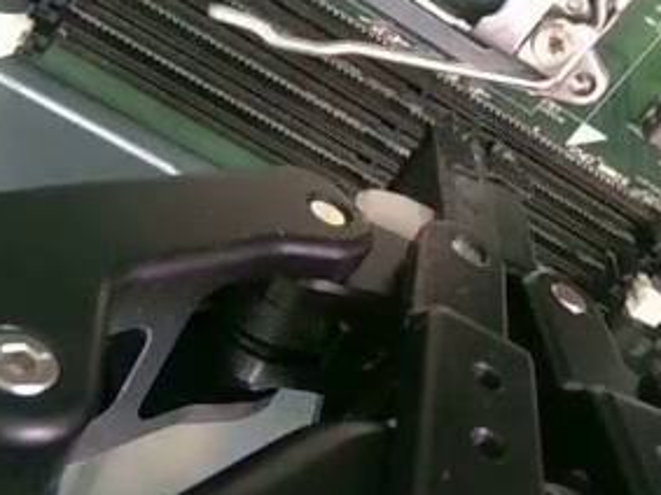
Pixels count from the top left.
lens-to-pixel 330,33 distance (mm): 191
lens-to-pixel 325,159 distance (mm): 208
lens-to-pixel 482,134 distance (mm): 196
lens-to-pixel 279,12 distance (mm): 189
